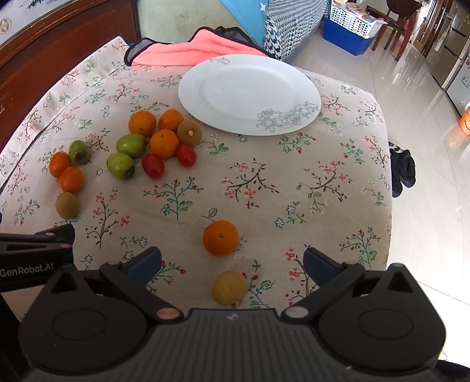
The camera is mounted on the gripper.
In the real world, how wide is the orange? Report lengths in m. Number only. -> 0.030
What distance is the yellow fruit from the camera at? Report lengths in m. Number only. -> 0.155
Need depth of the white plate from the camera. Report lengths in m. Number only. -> 0.291
